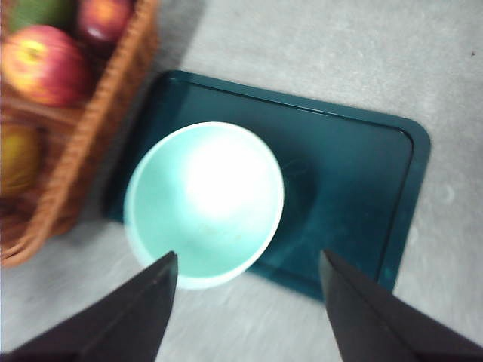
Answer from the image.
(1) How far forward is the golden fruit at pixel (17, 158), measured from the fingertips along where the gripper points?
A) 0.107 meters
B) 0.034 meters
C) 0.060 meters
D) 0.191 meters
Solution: D) 0.191 meters
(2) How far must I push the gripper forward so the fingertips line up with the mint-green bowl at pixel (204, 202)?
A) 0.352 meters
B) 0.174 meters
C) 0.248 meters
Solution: B) 0.174 meters
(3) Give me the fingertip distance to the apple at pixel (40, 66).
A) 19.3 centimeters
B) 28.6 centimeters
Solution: B) 28.6 centimeters
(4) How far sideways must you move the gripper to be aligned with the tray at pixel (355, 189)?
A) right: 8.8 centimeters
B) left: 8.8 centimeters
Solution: A) right: 8.8 centimeters
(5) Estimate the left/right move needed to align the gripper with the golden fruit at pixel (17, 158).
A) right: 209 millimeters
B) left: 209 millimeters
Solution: B) left: 209 millimeters
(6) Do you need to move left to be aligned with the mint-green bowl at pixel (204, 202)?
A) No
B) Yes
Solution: B) Yes
